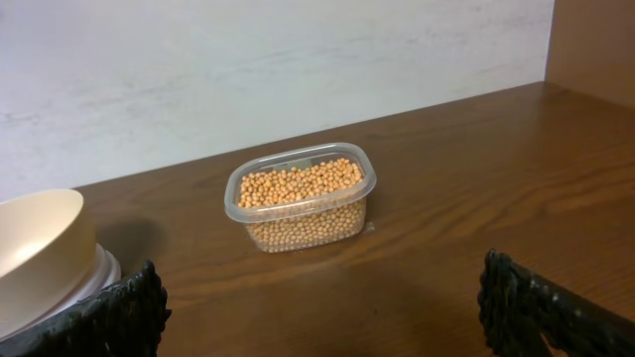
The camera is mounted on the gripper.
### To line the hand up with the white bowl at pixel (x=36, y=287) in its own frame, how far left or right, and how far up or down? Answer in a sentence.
To line the gripper up with the white bowl at pixel (x=36, y=287) in its own frame, it should move 0.228 meters to the left and 0.119 meters down.

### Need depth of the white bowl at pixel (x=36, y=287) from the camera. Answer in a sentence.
The estimated depth of the white bowl at pixel (x=36, y=287) from the camera is 0.260 meters.

